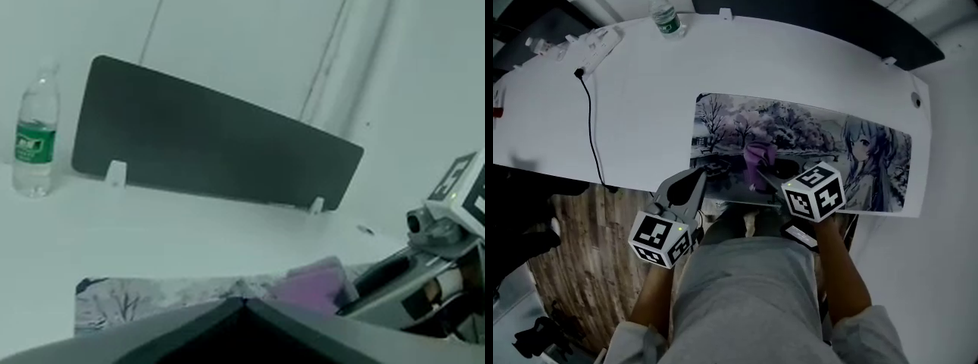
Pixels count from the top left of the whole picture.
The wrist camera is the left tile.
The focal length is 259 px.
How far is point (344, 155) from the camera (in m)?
0.780
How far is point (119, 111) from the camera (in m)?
0.471
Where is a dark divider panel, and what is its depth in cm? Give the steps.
Location: (211, 155)
Edge pixels: (205, 195), (229, 97)
Span in pixels = sqrt((229 - 205)^2 + (195 - 97)^2) = 101 px
True span ≈ 24.2 cm
Depth = focal length * true span / span in pixels = 259 * 24.2 / 101 = 62.1 cm
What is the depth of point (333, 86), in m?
0.715
